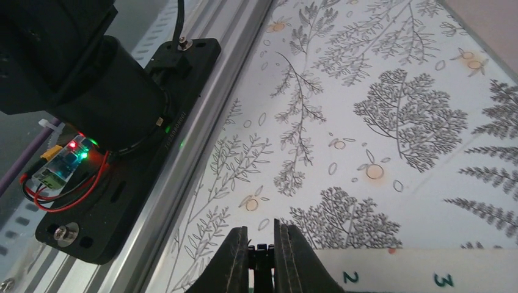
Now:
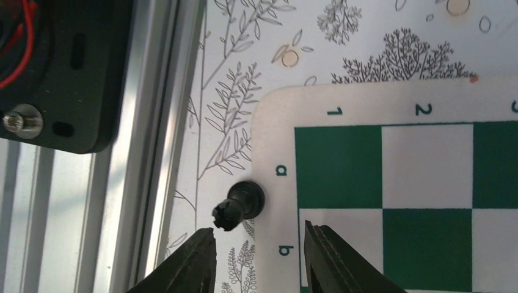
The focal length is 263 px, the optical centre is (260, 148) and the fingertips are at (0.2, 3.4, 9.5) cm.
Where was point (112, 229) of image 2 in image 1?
out of view
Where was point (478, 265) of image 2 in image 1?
out of view
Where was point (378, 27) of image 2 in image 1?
[316, 185]
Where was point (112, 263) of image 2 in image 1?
out of view
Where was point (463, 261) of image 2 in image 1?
out of view
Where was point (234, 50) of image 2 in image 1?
[215, 197]
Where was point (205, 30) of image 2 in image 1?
[200, 184]
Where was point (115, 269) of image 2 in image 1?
out of view
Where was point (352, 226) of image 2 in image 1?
out of view
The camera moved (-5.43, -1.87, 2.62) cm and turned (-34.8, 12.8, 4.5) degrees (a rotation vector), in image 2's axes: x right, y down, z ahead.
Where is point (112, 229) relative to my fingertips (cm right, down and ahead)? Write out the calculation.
Same point in image 1: out of view, so can't triangulate
Depth by eye ~ 13.0 cm
Right of the camera = (x - centre x) * depth / focal length = (112 - 260) * 13.0 / 263 = -7.3 cm
Down from the camera = (y - centre y) * depth / focal length = (229 - 148) * 13.0 / 263 = 4.0 cm
Offset = (right, down, depth) - fingertips = (-7.3, 4.0, 13.0) - (0.2, 3.4, 9.5) = (-7.5, 0.6, 3.5) cm
Would closing now pinch that exact spot? no
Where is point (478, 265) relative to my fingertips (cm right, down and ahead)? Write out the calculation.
Same point in image 1: out of view, so can't triangulate
Depth by eye ~ 11.3 cm
Right of the camera ~ 9.5 cm
Down from the camera ~ 5.1 cm
Offset = (right, down, depth) - fingertips = (9.5, 5.1, 11.3) - (0.2, 3.4, 9.5) = (9.3, 1.7, 1.8) cm
Would closing now pinch that exact spot? no
